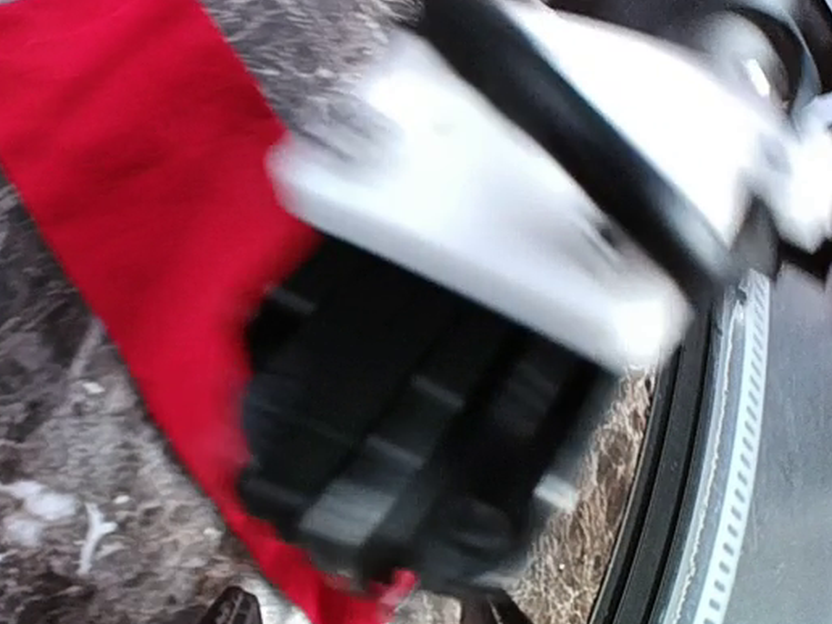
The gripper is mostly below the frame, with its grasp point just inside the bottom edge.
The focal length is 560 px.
How far left/right, up/down and in/out from the fingertips is the red sock?
6.3 centimetres to the left, 7.6 centimetres up and 8.5 centimetres forward to reach the red sock.
